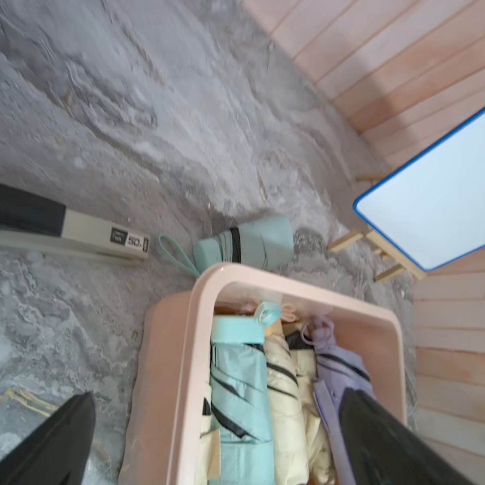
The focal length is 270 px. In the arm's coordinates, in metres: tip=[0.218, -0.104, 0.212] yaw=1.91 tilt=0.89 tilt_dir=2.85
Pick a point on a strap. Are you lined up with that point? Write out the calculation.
Strap: pixel (185, 265)
Going straight down, the gripper lands at: (91, 346)
Offset right in the picture ≈ 0.096 m
Offset up in the picture ≈ 0.080 m
Picture right, in the arm's axes = (cos(yaw), sin(yaw)) = (cos(1.91), sin(1.91)) = (-0.333, 0.943)
Picture up, in the arm's axes = (-sin(yaw), cos(yaw)) = (-0.943, -0.333)
Move = offset right × picture right + offset up × picture up = 0.096 × (-0.333, 0.943) + 0.080 × (-0.943, -0.333) = (-0.107, 0.064) m
New position = tip + move = (0.218, -0.104) + (-0.107, 0.064) = (0.111, -0.040) m
Distance to move = √((-0.107)² + 0.064²) = 0.125 m
Lined up (within 0.02 m)? 0.125 ≥ 0.02, so no
